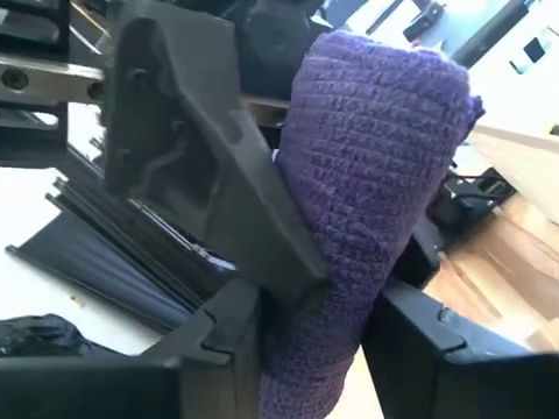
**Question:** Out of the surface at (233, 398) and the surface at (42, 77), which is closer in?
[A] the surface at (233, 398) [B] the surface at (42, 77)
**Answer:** A

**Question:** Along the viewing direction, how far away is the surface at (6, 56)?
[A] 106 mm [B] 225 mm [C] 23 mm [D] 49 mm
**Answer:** A

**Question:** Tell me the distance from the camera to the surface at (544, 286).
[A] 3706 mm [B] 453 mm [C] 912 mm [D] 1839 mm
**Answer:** B

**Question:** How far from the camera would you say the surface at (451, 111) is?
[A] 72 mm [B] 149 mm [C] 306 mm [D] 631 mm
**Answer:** A

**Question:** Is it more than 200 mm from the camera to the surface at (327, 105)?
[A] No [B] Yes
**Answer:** A

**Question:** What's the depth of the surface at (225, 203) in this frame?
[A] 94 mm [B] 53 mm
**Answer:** A

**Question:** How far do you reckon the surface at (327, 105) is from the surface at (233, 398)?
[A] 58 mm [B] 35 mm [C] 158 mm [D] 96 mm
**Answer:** A

